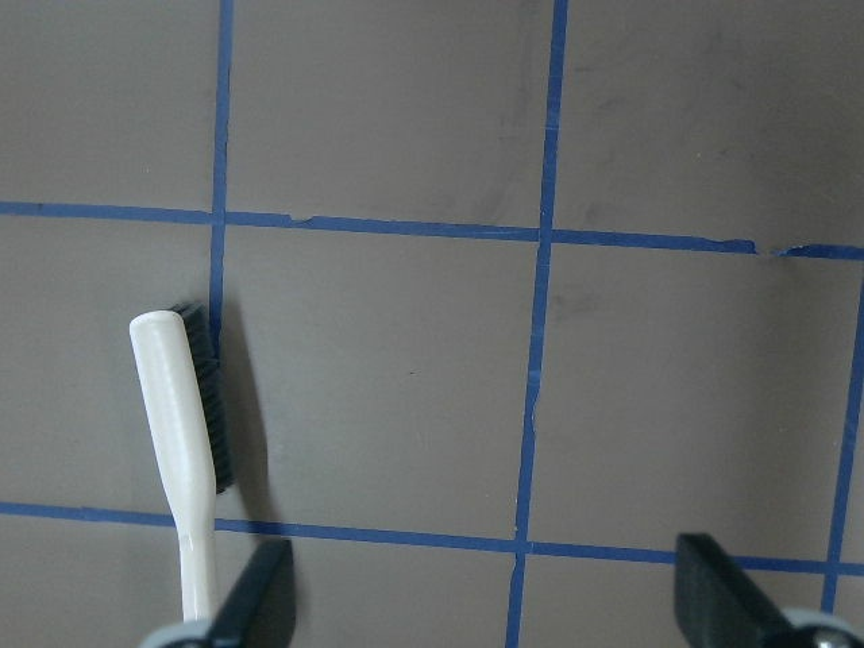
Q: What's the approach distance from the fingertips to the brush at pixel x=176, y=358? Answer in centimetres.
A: Still 26.5cm.
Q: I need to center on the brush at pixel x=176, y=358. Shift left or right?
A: My answer: left.
